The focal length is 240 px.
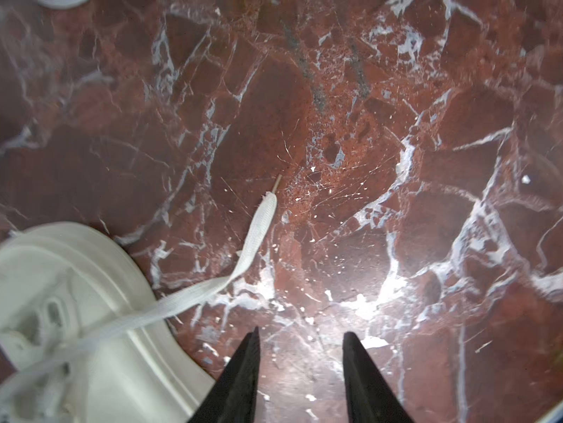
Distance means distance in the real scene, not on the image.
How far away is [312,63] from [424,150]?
12.7 centimetres

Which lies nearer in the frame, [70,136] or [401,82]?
[401,82]

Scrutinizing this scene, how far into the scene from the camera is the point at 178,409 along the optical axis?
0.183m

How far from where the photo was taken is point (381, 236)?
21.3 centimetres

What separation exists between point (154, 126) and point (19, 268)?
13.6cm

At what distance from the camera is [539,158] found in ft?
0.660

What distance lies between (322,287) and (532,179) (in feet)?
0.716

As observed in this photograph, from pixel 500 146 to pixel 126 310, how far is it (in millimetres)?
348

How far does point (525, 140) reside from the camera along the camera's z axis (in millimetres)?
202

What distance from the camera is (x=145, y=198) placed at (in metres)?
0.229

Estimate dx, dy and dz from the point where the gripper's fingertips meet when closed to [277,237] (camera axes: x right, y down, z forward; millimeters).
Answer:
(-10, -28, 127)

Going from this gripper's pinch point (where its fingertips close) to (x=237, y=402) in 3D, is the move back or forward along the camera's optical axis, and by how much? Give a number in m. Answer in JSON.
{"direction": "back", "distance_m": 0.026}

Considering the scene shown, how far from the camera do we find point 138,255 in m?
0.231

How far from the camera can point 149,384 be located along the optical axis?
0.596 ft

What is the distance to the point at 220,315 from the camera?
22.6 centimetres

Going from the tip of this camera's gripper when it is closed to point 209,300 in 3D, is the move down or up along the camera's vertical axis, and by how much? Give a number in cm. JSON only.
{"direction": "down", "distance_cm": 2.6}

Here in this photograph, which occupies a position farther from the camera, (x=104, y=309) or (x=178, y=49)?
(x=178, y=49)

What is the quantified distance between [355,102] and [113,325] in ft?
0.852

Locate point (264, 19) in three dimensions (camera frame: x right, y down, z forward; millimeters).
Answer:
(-14, -163, 218)

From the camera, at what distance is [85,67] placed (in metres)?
0.231

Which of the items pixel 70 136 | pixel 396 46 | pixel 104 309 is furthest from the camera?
pixel 70 136

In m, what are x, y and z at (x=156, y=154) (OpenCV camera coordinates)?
(-0.113, -0.048, 0.228)

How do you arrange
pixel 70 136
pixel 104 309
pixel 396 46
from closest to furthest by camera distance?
1. pixel 104 309
2. pixel 396 46
3. pixel 70 136

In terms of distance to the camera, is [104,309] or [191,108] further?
[191,108]

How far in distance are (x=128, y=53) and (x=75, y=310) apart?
0.673 feet

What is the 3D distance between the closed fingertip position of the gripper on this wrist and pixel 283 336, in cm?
14.1

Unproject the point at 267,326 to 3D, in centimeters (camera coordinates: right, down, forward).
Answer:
(-1.1, 10.0, 22.3)
